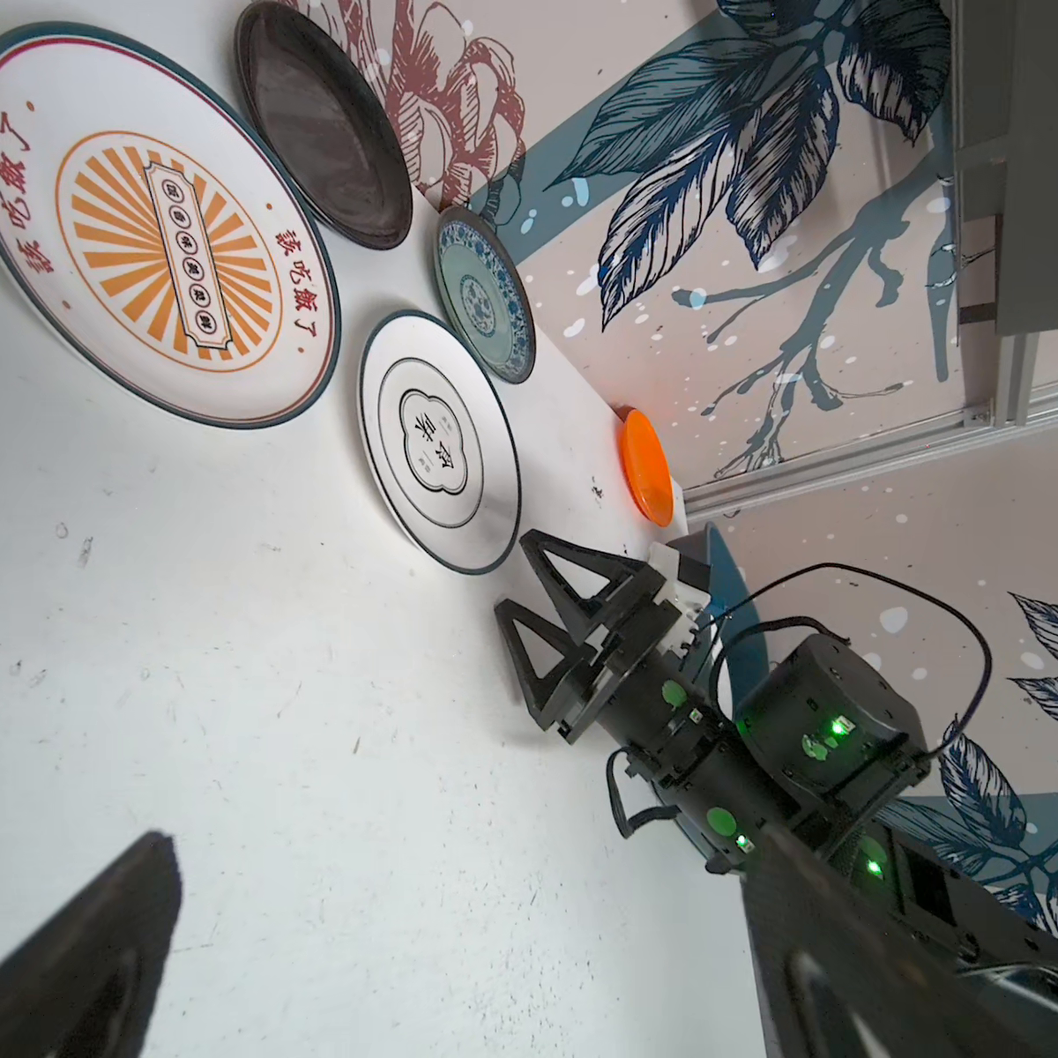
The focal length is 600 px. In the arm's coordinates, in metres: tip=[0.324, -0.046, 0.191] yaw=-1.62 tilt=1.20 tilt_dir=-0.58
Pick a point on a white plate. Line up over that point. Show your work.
White plate: pixel (431, 413)
Spot straight below the gripper: (14, 853)
Error right in the picture: about 0.187 m
Error up in the picture: about 0.264 m
Picture right, in the arm's axes = (cos(yaw), sin(yaw)) = (cos(-1.62), sin(-1.62)) = (-0.049, -0.999)
Picture up, in the arm's axes = (-sin(yaw), cos(yaw)) = (0.999, -0.049)
Move = error right * picture right + error up * picture up = 0.187 * (-0.049, -0.999) + 0.264 * (0.999, -0.049) = (0.255, -0.200) m
Target = tip + move = (0.324, -0.046) + (0.255, -0.200) = (0.579, -0.246) m
Length of the move = sqrt(0.255^2 + (-0.200)^2) = 0.324 m
Lined up before moving (within 0.02 m)? 0.324 >= 0.02, so no
